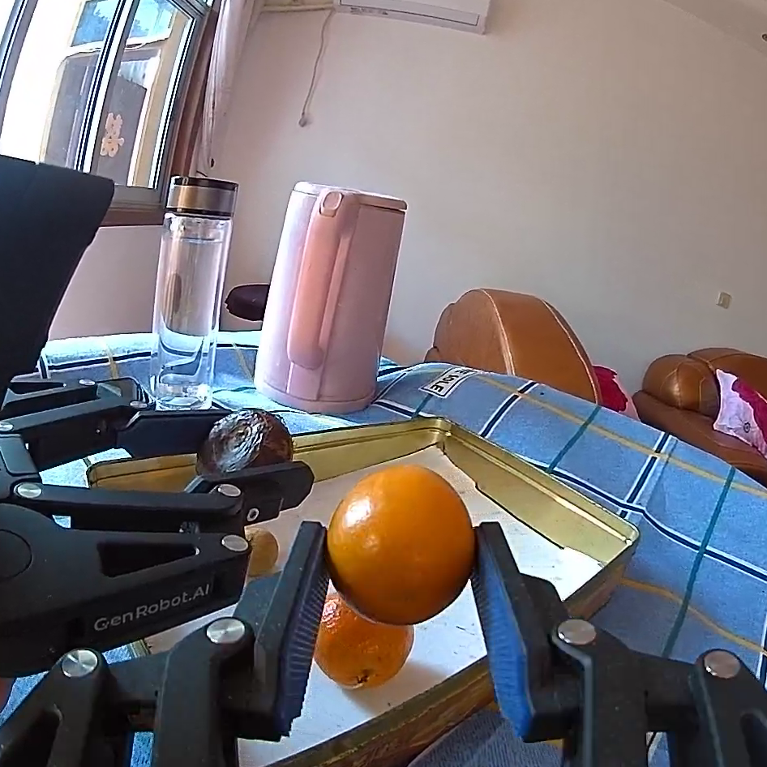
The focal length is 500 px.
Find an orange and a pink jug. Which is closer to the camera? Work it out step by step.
Orange: pixel (400, 538), depth ≈ 10.4 cm
Pink jug: pixel (338, 253), depth ≈ 41.3 cm
Depths: 10.4 < 41.3
Answer: orange
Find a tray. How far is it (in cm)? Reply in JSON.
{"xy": [347, 736], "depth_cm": 12.9}
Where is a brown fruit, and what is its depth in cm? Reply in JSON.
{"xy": [248, 436], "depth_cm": 18.6}
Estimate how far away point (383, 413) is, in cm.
52.8
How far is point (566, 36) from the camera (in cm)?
200.1
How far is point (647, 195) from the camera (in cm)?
227.5
